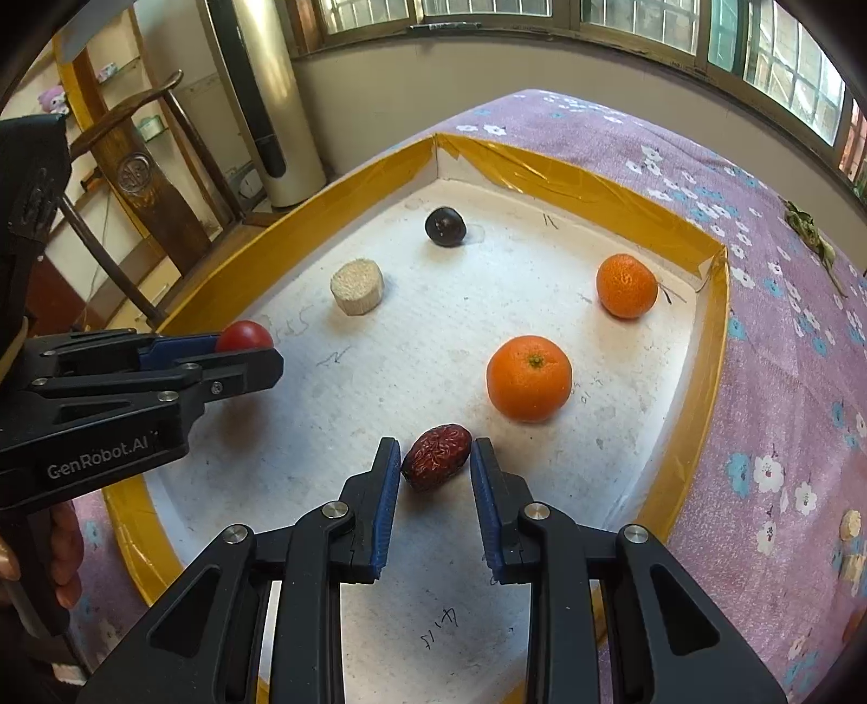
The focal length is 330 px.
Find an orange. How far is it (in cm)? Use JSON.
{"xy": [528, 372], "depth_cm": 12.0}
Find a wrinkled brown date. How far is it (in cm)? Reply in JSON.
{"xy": [438, 455], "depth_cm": 12.0}
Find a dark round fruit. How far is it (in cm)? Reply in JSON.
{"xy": [444, 226], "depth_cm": 18.8}
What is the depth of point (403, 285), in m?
0.19
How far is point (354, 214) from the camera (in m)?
0.21
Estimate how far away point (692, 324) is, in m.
0.15
